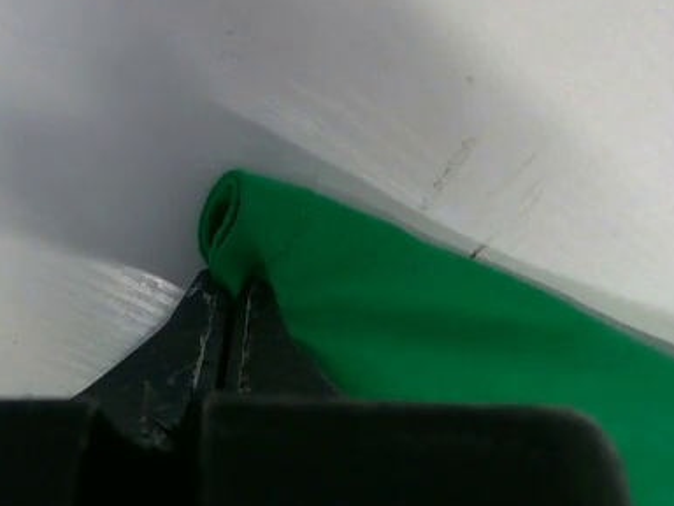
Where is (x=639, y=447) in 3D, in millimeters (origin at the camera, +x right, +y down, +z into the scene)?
(92, 59, 224)

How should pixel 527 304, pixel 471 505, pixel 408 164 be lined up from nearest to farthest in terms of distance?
pixel 471 505, pixel 408 164, pixel 527 304

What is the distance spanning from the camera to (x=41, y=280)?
13.4 cm

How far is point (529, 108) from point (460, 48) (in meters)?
0.02

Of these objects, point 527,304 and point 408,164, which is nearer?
point 408,164

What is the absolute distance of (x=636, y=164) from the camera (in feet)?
0.55

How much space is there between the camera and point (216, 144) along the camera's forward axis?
0.427 ft

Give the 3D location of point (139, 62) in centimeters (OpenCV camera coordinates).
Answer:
(-3.5, -3.3, 11.6)

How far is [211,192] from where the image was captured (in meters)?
0.14

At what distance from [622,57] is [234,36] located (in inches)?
3.29

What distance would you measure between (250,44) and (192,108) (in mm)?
16

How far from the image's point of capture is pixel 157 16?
0.11m

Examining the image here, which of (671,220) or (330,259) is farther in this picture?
(671,220)

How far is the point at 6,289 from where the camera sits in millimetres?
133

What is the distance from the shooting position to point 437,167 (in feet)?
0.49

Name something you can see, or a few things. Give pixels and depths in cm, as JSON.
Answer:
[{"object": "t-shirt", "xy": [458, 346], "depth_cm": 17.7}]

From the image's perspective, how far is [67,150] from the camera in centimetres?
12.1
